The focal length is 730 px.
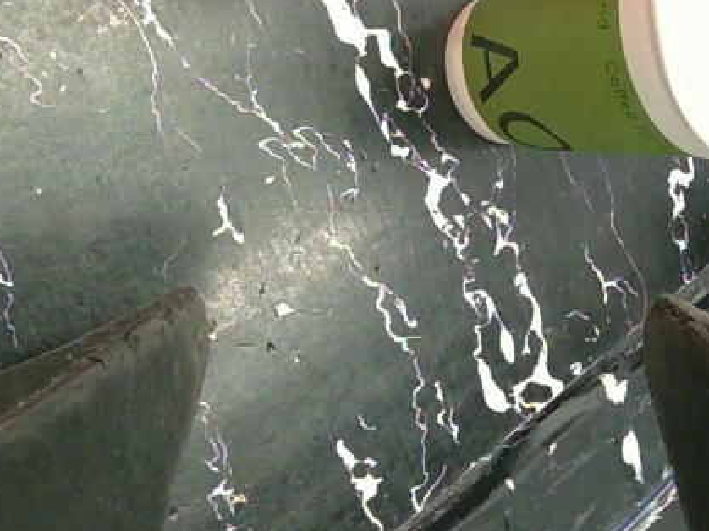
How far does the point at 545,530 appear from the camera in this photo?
12.52 inches

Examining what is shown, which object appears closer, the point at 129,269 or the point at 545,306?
the point at 129,269

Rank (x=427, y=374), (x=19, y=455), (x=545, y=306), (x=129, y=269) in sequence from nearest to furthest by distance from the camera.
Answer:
(x=19, y=455)
(x=129, y=269)
(x=427, y=374)
(x=545, y=306)

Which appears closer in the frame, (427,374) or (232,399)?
(232,399)

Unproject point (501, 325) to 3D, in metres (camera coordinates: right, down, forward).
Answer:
(0.060, 0.024, 0.296)

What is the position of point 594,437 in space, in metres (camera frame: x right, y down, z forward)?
(0.110, 0.078, 0.329)

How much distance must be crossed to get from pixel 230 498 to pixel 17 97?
0.14 meters

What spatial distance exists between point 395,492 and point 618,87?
0.547ft

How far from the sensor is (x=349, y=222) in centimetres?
25.8

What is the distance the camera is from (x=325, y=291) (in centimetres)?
25.6

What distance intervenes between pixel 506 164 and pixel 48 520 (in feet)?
0.76

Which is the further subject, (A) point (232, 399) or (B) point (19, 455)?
(A) point (232, 399)

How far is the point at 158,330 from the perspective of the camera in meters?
0.13

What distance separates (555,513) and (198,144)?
0.22 meters

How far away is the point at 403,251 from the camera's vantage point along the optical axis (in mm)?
270

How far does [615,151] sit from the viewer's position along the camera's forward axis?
22.5 cm

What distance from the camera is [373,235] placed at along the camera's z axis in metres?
0.26

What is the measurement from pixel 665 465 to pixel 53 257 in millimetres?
296

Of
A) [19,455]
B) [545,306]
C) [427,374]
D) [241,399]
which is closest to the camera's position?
[19,455]

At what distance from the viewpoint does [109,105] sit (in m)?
0.22

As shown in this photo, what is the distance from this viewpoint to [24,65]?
20.7cm

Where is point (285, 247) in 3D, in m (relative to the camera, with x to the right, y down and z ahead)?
(-0.022, -0.006, 0.248)

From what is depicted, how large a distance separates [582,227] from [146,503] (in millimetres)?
237
